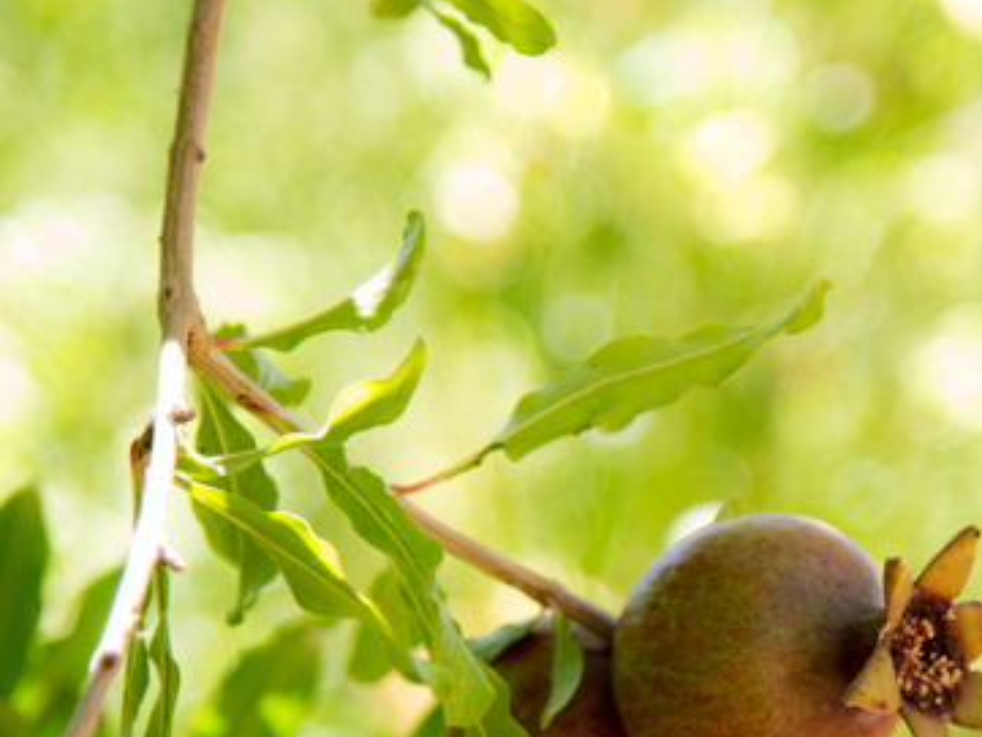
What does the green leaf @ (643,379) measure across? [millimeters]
13 millimeters
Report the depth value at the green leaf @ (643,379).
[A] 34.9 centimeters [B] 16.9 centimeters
A
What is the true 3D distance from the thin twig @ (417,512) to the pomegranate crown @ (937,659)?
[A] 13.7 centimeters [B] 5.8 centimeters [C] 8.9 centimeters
C
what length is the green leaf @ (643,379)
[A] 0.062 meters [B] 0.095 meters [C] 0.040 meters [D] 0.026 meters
A
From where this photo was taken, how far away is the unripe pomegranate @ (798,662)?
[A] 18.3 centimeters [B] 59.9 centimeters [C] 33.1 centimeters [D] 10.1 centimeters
C
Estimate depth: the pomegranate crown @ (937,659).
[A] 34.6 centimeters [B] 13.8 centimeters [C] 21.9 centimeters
A
